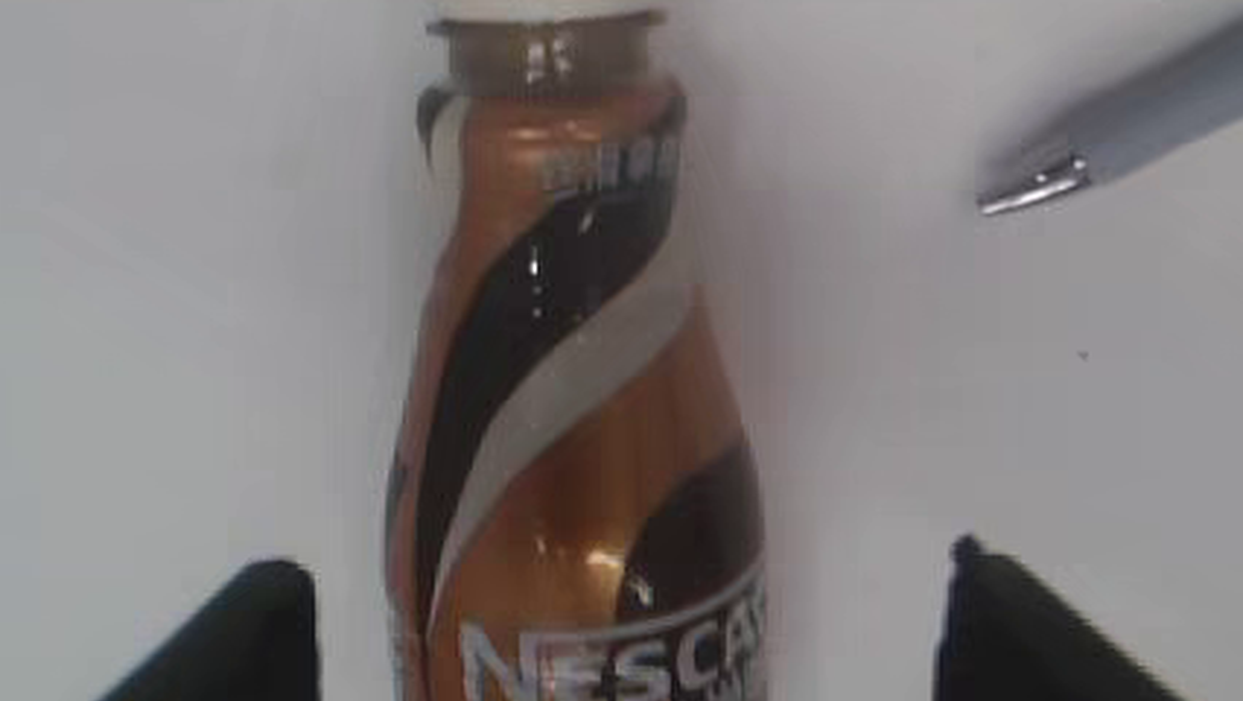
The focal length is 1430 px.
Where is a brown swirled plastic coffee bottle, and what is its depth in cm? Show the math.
Position in the image: (573, 498)
Edges: (394, 460), (747, 448)
Size in the image = √((747 − 394)² + (460 − 448)²) = 353 px
Real size ≈ 5.1 cm
Distance = focal length × real size / size in the image = 1430 × 5.1 / 353 = 20.7 cm
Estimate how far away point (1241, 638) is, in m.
0.250
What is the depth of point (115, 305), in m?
0.248
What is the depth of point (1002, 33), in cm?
22.2
